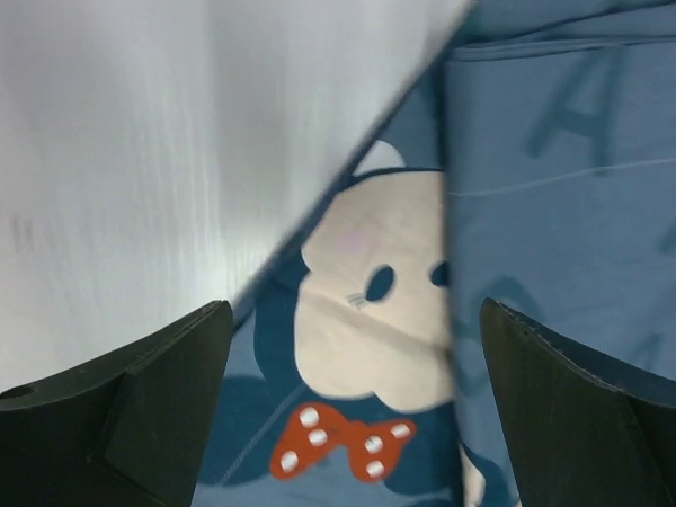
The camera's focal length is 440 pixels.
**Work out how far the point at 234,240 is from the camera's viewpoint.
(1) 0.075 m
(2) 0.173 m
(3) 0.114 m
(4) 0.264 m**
2

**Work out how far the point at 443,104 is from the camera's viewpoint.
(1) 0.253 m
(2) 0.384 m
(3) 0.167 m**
3

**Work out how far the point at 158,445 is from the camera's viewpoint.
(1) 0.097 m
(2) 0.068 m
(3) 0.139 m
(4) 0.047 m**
1

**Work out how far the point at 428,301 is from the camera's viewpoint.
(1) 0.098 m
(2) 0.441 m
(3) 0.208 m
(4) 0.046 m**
3

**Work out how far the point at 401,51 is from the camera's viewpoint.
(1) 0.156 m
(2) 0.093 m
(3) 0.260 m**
1

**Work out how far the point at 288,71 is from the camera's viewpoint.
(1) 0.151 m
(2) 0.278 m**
1

